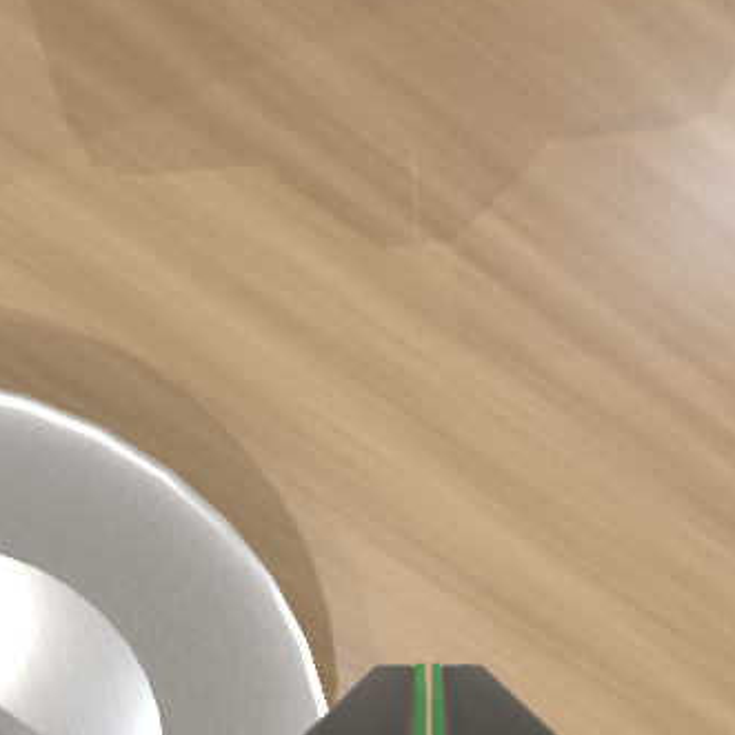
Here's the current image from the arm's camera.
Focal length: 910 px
How far off are the gripper fingertips from the point at column 83, row 613? Around 109mm
From the fingertips, how far forward (along the gripper axis) is the point at column 442, row 127? Around 104mm
sideways move needed to align with the point at column 442, row 127? Right by 3mm
